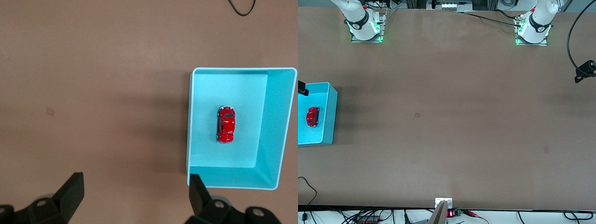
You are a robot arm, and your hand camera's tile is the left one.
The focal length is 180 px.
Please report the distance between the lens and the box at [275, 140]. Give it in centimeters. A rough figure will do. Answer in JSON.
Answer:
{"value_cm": 49}
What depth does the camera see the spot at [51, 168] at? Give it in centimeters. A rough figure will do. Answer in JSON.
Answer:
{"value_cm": 63}
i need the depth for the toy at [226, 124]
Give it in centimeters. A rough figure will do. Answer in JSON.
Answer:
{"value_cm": 51}
